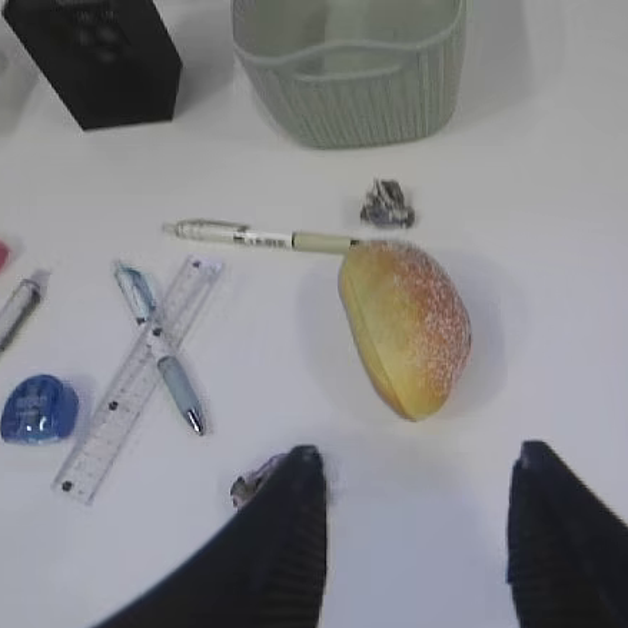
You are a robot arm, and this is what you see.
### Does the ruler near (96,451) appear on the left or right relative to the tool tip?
left

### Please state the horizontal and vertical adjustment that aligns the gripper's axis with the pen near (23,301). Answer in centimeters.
left: 24.4 cm / down: 10.7 cm

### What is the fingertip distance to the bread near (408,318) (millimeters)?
234 mm

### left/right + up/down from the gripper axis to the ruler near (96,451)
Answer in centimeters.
left: 17.4 cm / down: 16.1 cm

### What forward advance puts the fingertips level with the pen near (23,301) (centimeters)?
32.6 cm

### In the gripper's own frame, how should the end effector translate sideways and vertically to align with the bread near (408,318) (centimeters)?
right: 0.2 cm / down: 7.4 cm

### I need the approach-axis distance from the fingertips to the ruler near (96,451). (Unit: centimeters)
23.6 cm

